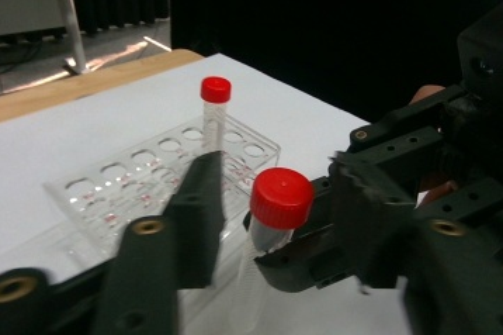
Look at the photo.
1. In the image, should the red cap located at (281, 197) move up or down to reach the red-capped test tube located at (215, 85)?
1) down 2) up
2
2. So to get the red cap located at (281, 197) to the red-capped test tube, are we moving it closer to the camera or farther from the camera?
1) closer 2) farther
2
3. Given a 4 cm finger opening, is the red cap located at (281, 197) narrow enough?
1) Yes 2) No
1
